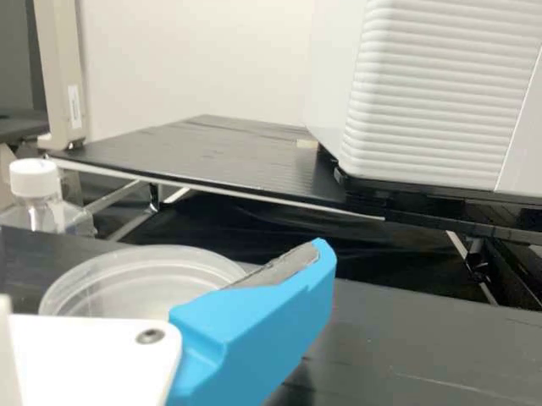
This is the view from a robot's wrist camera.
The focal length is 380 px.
* **front-most of point (x=85, y=65), point (x=260, y=194):** Point (x=260, y=194).
* **farther item, point (x=79, y=147) vs point (x=464, y=25):** Point (x=79, y=147).
* **point (x=416, y=385) compared to point (x=123, y=101), nearer:** Point (x=416, y=385).
* **distance camera to point (x=203, y=237):** 70.6 cm.
